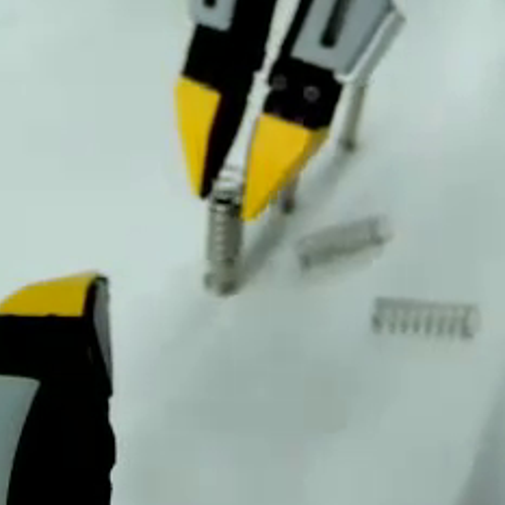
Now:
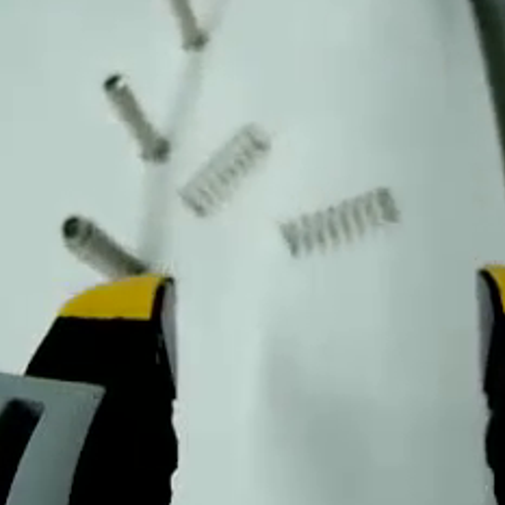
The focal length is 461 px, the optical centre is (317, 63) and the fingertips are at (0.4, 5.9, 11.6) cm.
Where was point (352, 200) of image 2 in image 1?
[443, 305]
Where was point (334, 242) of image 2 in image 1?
[414, 334]
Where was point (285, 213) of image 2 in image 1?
[382, 295]
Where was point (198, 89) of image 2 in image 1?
[339, 178]
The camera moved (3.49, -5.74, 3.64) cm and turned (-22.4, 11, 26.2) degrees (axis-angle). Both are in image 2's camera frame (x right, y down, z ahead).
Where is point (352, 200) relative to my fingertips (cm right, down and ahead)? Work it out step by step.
Match in image 1: (443, 305)
Lens distortion: too large to triangulate
Estimated depth: about 21.2 cm
Right of the camera: about 1.6 cm
Down from the camera: about 6.5 cm
From the fingertips = (right, down, depth) - fingertips = (1.6, 6.5, 21.2) - (0.4, 5.9, 11.6) = (1.2, 0.6, 9.6) cm
If I closed now, would that point be between the fingertips? no
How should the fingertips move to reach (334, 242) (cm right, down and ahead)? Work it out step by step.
Match in image 1: (414, 334)
Lens distortion: too large to triangulate
Estimated depth: about 19.8 cm
Right of the camera: about 0.7 cm
Down from the camera: about 8.1 cm
From the fingertips = (right, down, depth) - fingertips = (0.7, 8.1, 19.8) - (0.4, 5.9, 11.6) = (0.3, 2.2, 8.2) cm
If I closed now, would that point be between the fingertips? no
